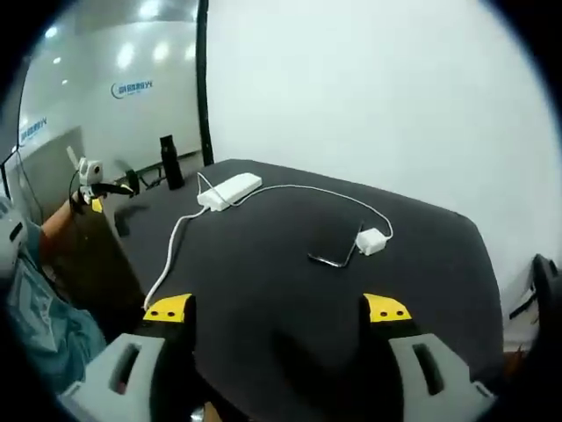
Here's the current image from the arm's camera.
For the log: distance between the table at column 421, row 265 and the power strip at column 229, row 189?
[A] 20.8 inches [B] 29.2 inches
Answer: A
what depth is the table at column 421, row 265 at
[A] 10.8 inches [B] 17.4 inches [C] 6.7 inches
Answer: A
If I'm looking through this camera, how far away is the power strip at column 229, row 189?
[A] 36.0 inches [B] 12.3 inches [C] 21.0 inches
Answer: C
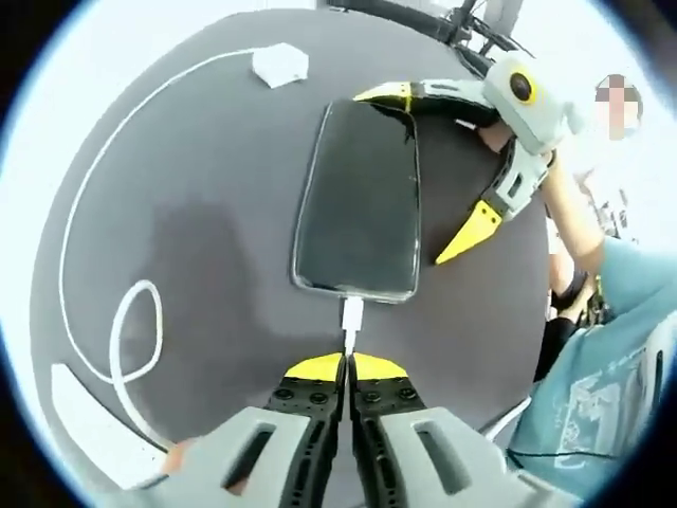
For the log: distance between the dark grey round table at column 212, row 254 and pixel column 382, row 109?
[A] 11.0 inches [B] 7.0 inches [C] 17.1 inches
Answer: B
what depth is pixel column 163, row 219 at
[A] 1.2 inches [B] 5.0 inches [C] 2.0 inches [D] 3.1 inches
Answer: B
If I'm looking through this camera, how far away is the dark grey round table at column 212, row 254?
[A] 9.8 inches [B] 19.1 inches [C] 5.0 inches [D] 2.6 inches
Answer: C
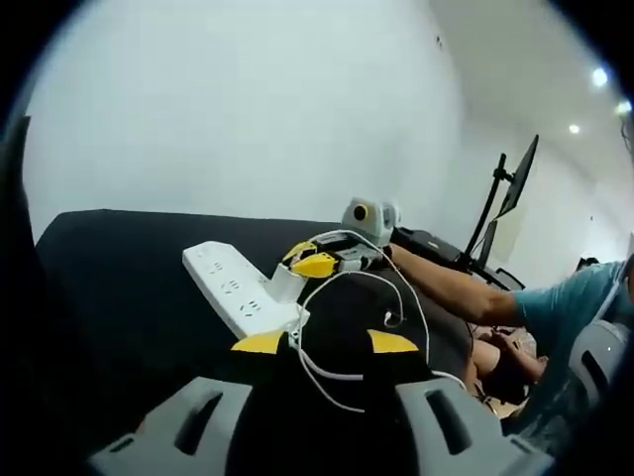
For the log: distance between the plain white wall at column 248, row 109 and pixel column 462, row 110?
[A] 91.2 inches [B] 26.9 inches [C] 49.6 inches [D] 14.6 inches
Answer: A
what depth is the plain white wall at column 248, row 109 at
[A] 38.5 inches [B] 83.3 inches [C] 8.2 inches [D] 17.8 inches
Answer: D
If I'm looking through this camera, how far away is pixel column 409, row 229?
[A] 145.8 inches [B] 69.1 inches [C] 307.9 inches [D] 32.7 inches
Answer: B
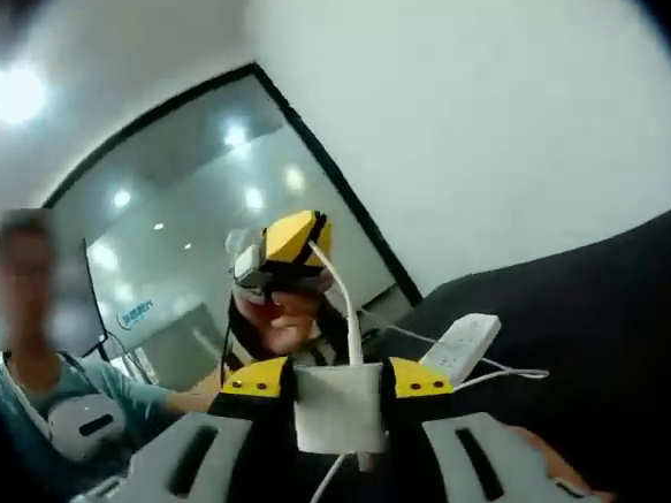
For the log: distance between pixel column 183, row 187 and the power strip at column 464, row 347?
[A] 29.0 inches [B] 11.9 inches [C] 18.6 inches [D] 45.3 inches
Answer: D
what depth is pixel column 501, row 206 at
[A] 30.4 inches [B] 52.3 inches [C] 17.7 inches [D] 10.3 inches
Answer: C
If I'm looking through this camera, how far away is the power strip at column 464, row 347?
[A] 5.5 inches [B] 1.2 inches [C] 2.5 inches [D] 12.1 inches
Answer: D
